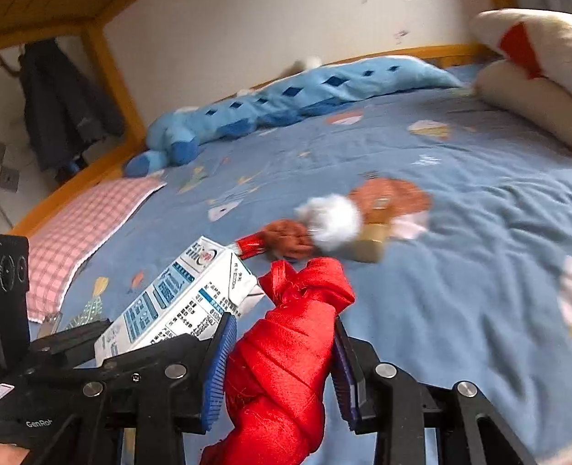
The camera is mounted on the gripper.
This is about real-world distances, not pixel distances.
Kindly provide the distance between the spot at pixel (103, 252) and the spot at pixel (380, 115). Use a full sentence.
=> Going straight from the spot at pixel (103, 252) to the spot at pixel (380, 115) covers 35.0 in.
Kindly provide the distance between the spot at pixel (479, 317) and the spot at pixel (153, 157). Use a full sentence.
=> Going straight from the spot at pixel (479, 317) to the spot at pixel (153, 157) covers 49.9 in.
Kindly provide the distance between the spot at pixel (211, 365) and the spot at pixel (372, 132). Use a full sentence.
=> Going straight from the spot at pixel (211, 365) to the spot at pixel (372, 132) covers 29.3 in.
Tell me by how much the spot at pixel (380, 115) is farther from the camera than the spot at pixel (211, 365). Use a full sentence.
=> Relative to the spot at pixel (211, 365), the spot at pixel (380, 115) is further back by 28.8 in.
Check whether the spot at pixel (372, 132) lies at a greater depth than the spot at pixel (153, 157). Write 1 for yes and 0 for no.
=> 0
